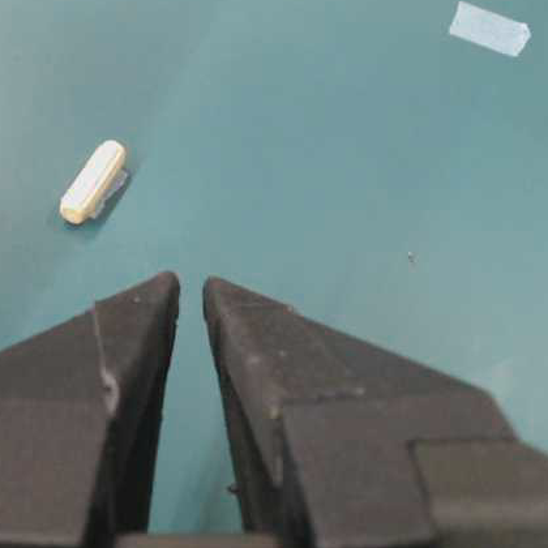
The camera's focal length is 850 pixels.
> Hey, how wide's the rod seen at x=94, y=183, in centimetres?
Around 1.1cm across.
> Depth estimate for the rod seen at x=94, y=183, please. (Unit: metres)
About 0.212m.
